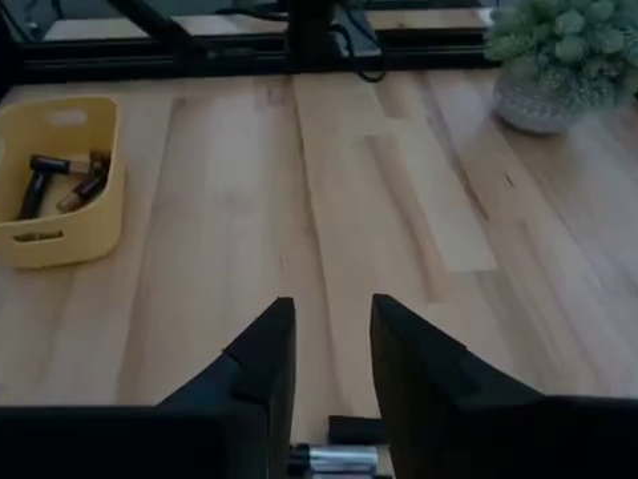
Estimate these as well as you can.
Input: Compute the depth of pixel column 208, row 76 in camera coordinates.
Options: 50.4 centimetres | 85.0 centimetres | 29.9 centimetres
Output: 50.4 centimetres
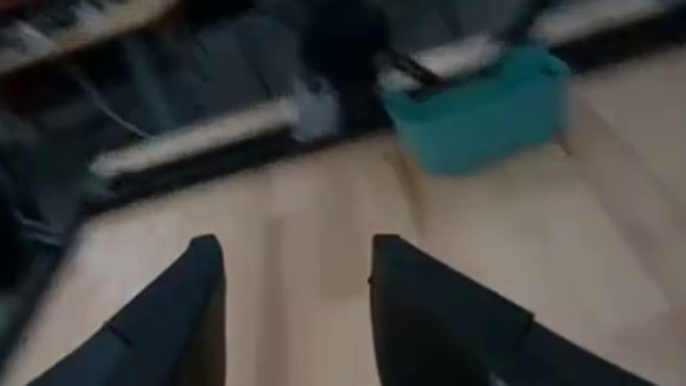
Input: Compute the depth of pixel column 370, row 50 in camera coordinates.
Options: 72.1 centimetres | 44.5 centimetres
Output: 72.1 centimetres
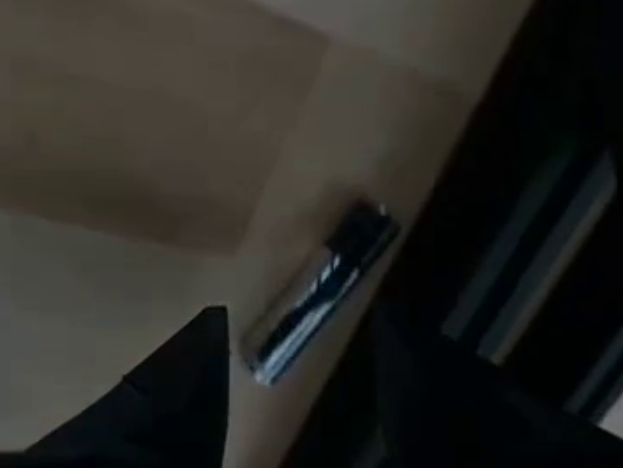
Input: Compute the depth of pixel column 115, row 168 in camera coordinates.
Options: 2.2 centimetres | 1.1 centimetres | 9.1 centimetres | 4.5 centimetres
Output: 9.1 centimetres
